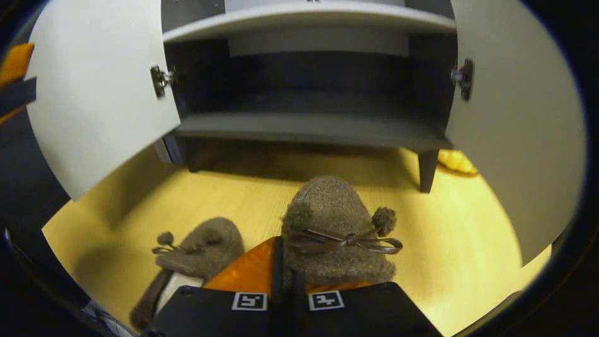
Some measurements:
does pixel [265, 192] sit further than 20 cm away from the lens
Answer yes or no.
Yes.
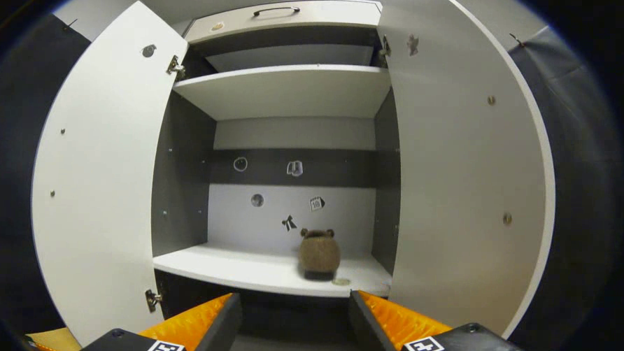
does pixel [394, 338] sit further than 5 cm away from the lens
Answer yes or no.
Yes.
